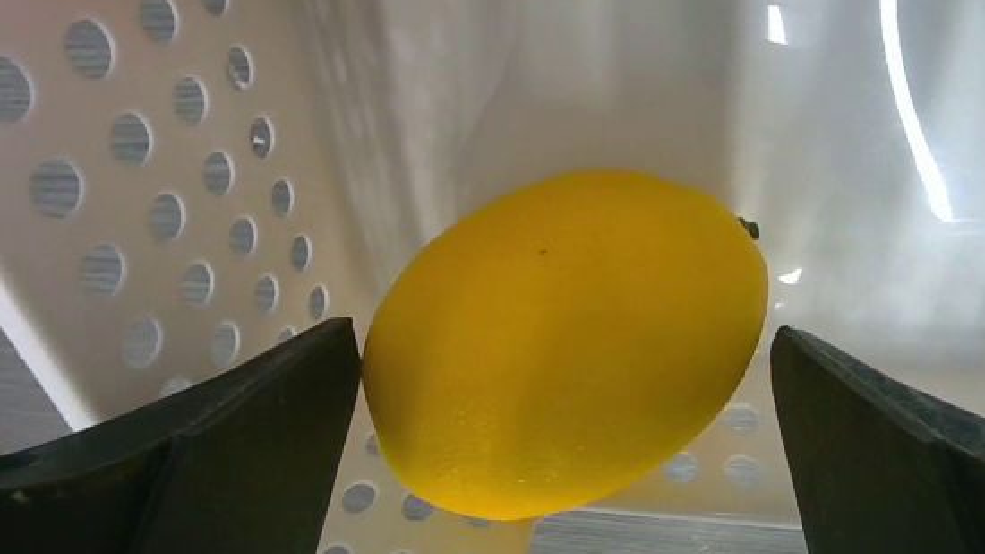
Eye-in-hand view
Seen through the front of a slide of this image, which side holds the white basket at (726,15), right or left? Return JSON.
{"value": "right"}
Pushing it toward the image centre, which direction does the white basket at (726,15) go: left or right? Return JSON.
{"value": "left"}
